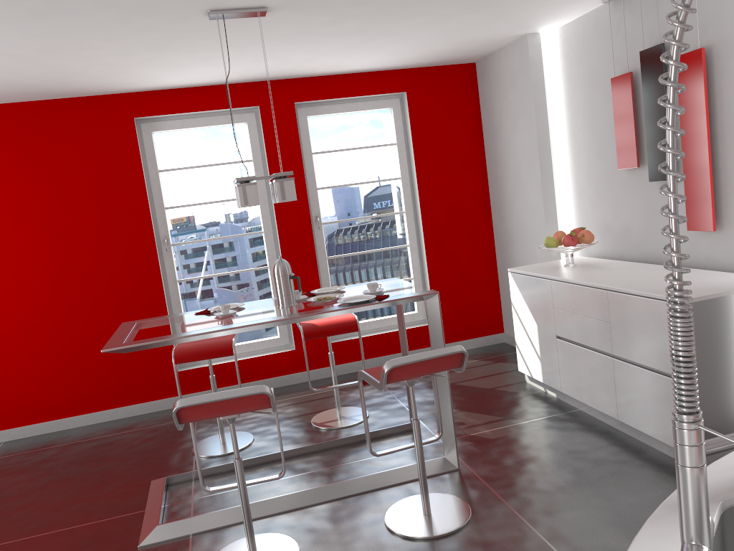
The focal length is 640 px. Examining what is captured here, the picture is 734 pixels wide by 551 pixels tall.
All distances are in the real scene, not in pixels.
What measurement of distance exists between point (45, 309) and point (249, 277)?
1624 mm

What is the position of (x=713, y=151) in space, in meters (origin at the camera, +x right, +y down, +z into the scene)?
(1.93, -0.69, 3.54)

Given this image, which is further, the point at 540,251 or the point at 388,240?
the point at 388,240

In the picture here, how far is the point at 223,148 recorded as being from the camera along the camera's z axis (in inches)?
212

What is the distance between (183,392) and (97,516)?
189cm

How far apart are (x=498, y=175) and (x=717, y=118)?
231 cm

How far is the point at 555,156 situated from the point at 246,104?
257 centimetres

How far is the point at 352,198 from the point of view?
5.71m

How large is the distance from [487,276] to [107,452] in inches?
139

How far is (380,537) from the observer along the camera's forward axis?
9.58ft

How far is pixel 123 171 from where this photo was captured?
5.10 m

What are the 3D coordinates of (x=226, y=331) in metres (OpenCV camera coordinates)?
(-0.69, 0.27, 3.13)

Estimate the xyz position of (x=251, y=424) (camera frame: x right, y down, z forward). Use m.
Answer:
(-0.85, 1.10, 4.69)

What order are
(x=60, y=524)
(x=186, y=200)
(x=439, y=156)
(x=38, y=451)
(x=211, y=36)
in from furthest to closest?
(x=439, y=156) > (x=186, y=200) > (x=38, y=451) > (x=211, y=36) > (x=60, y=524)

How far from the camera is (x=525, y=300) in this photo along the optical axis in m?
4.53

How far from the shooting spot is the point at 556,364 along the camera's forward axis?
167 inches

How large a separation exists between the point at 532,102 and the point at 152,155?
3.09 metres

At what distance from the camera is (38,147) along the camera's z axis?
194 inches

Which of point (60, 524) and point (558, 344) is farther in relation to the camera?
point (558, 344)

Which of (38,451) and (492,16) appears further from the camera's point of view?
(38,451)

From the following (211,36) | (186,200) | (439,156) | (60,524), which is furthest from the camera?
(439,156)

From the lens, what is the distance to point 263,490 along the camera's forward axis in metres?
3.57

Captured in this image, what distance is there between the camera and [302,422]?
4.58m
